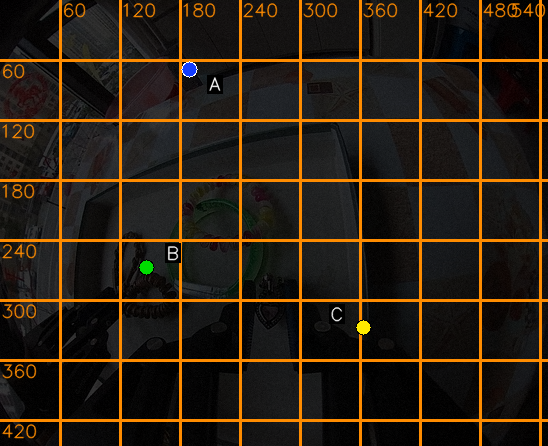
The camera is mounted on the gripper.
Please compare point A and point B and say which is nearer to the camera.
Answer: Point B
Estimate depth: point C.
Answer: ~9.0 cm
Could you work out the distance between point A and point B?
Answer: ~119.2 cm
